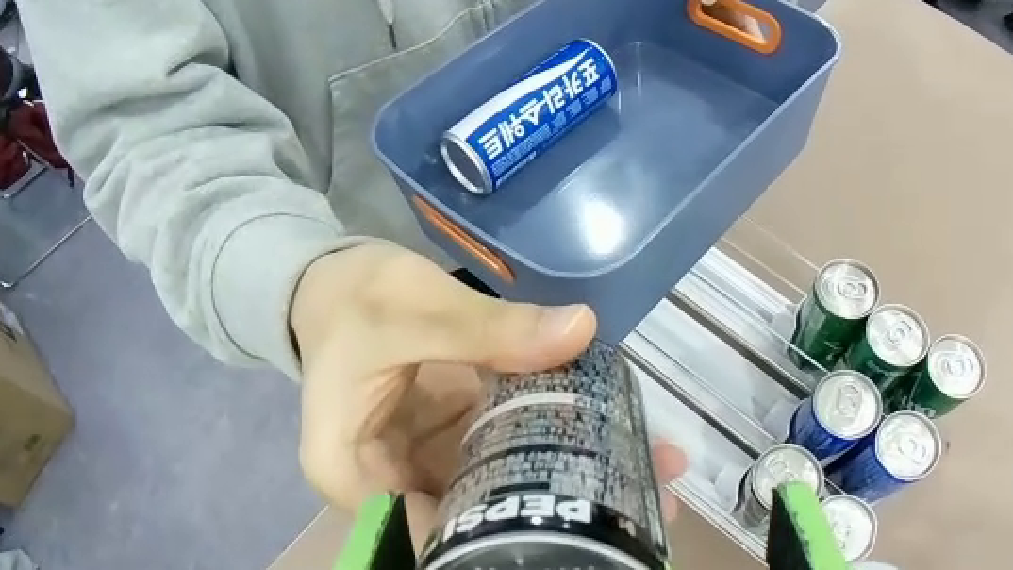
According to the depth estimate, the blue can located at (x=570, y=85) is 45.2 cm from the camera.
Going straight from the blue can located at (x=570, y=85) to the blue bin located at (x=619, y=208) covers 9.1 cm.
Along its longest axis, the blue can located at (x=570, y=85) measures 13.7 cm.
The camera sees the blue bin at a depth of 45.4 cm.
